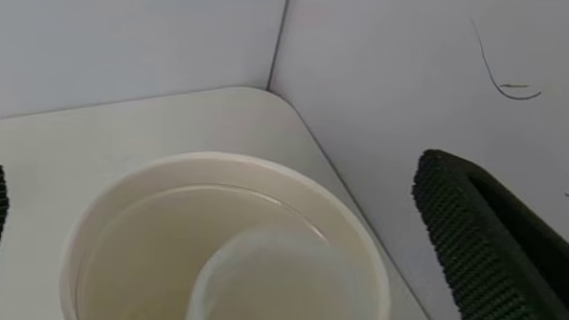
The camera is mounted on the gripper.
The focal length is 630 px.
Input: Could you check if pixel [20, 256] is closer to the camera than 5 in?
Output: no
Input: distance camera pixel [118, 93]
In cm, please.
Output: approximately 31.6 cm
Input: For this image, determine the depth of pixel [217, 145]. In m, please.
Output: approximately 0.312 m
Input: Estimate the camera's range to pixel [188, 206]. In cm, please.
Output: approximately 17.4 cm
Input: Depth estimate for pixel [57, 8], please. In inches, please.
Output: approximately 10.6 in
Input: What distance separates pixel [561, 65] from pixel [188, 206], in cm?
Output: approximately 10.9 cm
